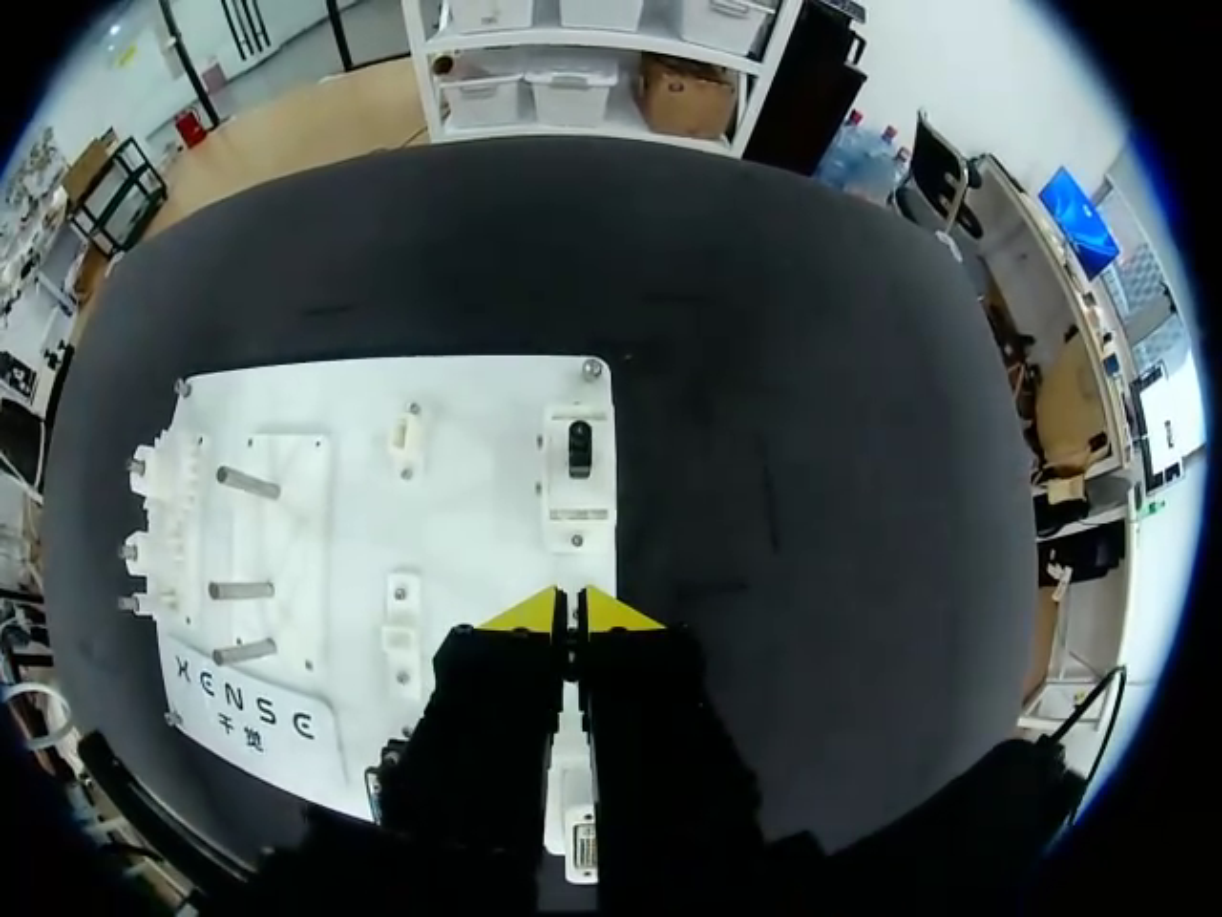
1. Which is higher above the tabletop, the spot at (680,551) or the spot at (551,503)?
The spot at (551,503)
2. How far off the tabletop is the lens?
0.183 m
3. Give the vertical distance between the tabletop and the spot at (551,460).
0.027 m
